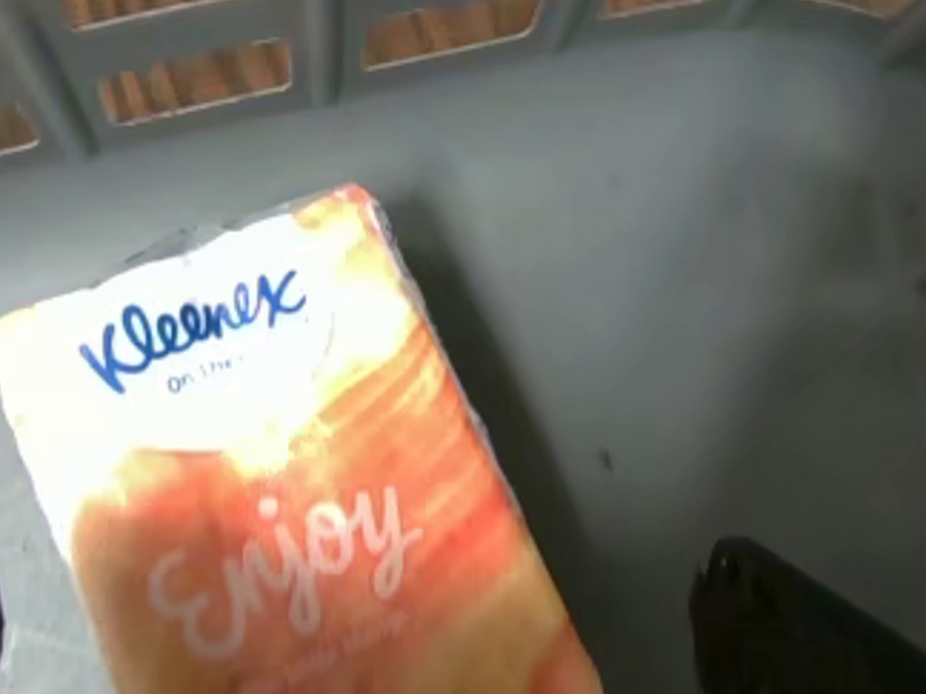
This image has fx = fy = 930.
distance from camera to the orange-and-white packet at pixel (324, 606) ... 10 cm.
